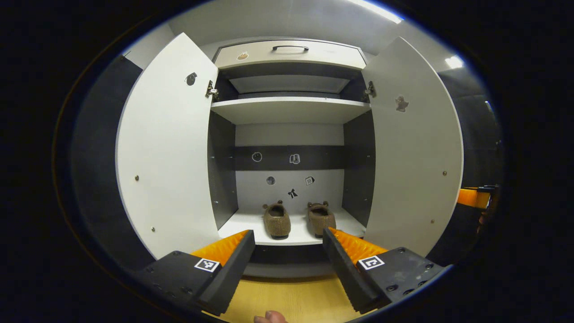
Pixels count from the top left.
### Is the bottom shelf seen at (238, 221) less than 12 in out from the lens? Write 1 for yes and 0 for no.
0

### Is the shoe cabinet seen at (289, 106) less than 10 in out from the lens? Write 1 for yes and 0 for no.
0

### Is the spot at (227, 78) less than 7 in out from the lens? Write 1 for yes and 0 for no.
0

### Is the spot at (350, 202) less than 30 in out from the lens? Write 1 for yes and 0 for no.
1

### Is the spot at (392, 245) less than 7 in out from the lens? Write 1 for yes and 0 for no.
0

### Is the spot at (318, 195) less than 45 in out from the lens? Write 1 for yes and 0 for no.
1

